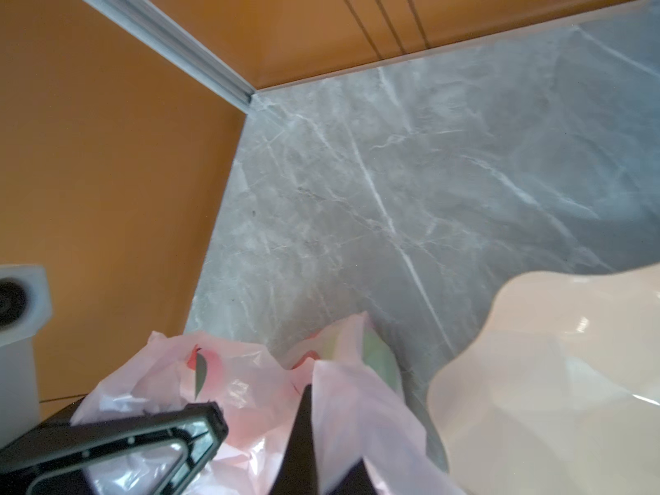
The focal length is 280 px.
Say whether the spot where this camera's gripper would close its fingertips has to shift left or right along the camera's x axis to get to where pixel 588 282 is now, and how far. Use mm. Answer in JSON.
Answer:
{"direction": "right", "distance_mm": 170}

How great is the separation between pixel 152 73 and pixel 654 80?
667 millimetres

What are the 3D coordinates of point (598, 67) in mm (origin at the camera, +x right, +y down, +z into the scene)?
(239, -149, 246)

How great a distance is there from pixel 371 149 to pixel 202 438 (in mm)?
339

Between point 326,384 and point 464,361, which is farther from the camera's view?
point 464,361

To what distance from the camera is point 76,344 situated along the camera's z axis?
1.598 feet

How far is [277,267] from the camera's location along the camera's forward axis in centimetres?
43.7

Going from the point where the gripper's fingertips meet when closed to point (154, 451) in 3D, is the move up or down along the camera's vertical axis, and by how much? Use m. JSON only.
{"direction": "down", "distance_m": 0.034}

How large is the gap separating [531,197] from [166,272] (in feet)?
2.058

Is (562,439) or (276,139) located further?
(276,139)

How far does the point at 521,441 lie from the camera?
0.217 meters

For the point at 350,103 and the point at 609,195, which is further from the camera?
the point at 350,103

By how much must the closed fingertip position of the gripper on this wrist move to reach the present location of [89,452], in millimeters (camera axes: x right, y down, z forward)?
(-98, 29, 18)

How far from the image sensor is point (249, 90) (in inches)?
23.92

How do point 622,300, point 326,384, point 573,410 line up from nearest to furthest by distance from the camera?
point 326,384
point 622,300
point 573,410

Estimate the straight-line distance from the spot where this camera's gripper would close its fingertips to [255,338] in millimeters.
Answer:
368

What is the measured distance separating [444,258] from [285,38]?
40.2 centimetres

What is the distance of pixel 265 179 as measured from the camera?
1.631 ft

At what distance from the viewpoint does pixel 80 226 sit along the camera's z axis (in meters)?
0.461

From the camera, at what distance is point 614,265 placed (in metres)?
0.215

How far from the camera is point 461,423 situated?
0.224 metres

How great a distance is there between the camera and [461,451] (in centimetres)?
22.0

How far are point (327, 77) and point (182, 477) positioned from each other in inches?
19.07

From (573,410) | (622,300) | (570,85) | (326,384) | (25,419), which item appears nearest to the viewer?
(326,384)

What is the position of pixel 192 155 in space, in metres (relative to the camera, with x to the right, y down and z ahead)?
(-0.288, -0.179, 0.575)

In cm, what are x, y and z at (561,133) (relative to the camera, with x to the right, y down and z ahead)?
(21.1, -9.7, 25.2)

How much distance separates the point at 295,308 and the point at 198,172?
0.380 metres
